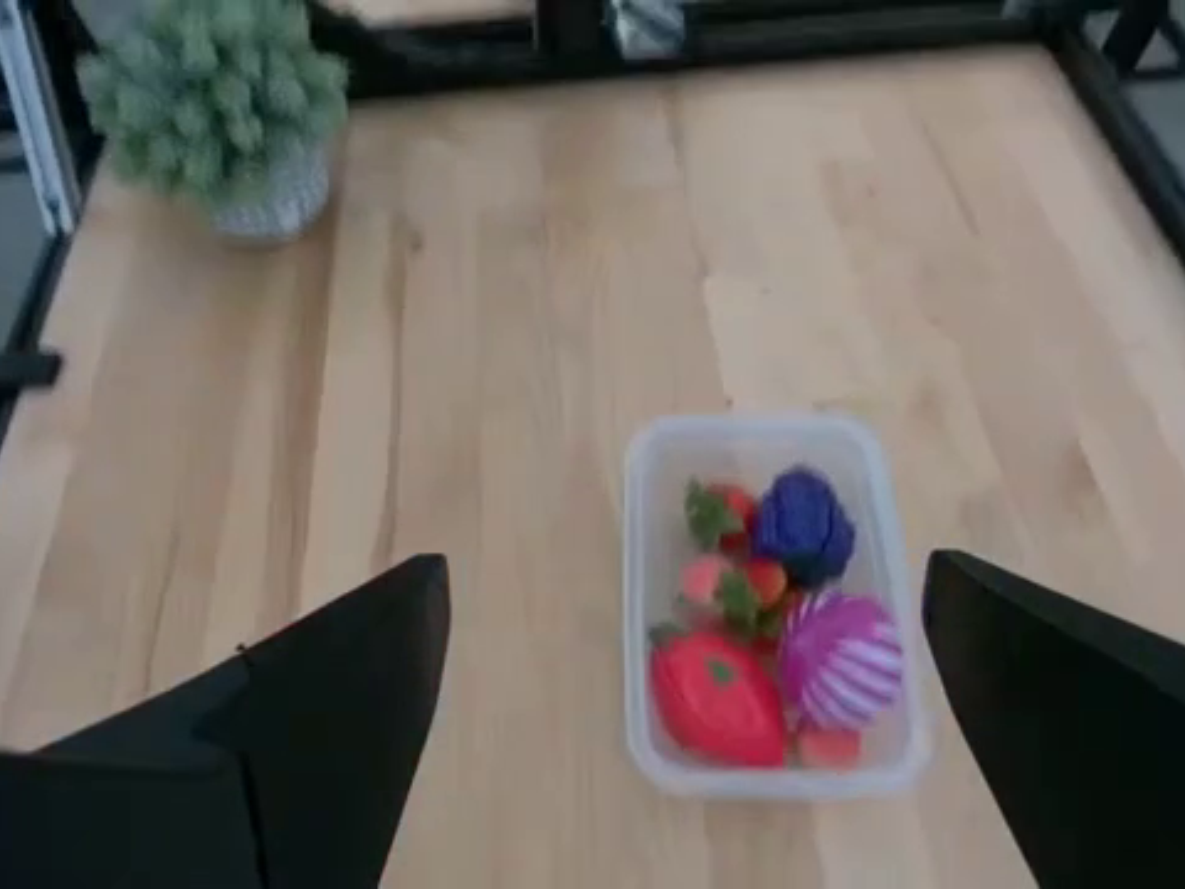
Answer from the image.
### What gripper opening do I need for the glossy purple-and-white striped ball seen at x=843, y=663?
47 millimeters.

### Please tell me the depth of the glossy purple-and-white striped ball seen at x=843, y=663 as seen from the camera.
313 millimeters.

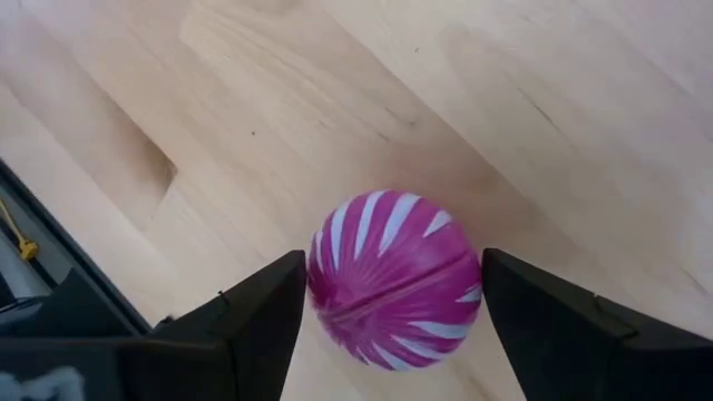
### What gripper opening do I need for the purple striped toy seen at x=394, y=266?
50 millimeters.

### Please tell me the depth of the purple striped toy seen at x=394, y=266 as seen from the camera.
95 millimeters.

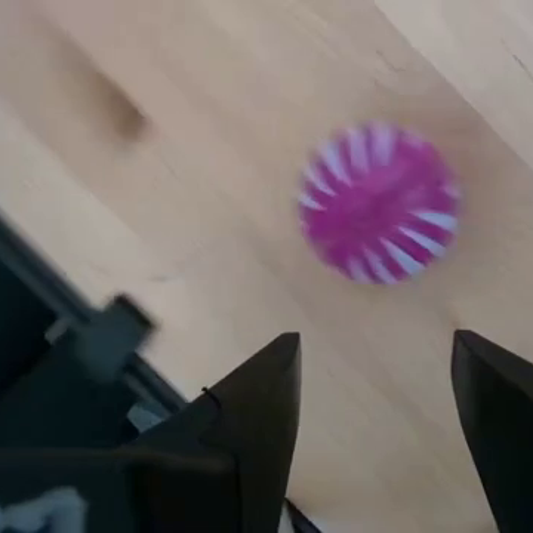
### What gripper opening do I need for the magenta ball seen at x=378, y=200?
52 millimeters.

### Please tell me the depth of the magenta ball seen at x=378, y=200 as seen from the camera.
153 millimeters.

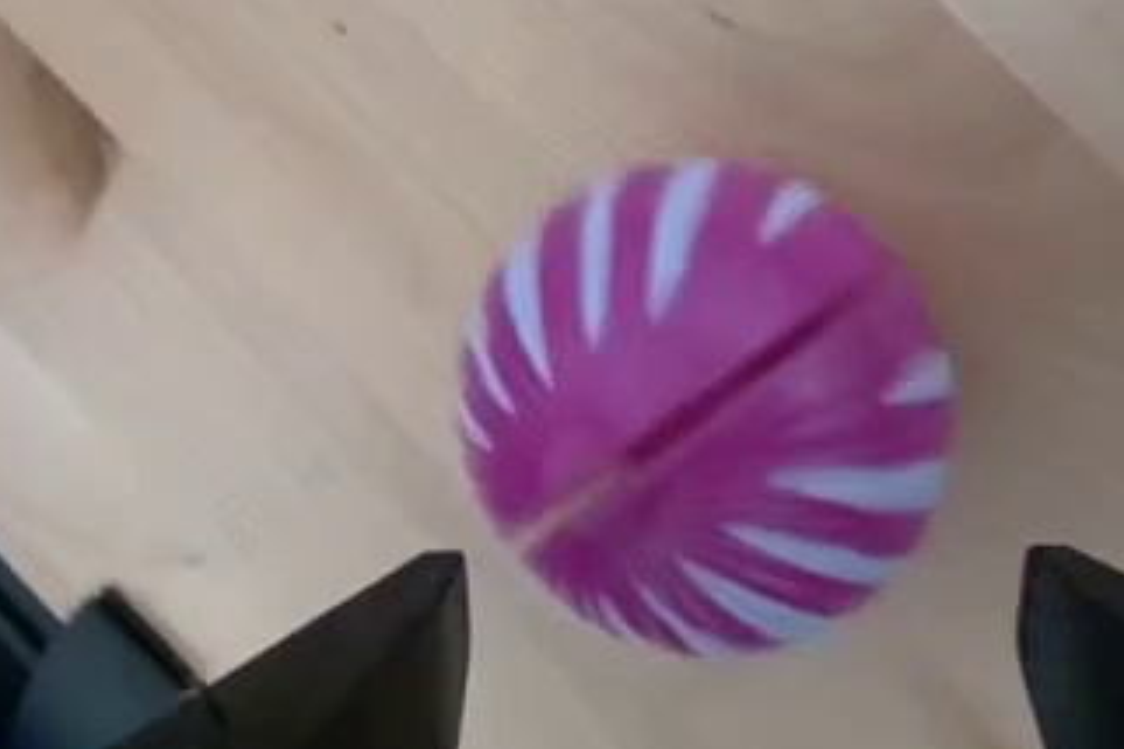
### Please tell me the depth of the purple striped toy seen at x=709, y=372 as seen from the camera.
108 millimeters.

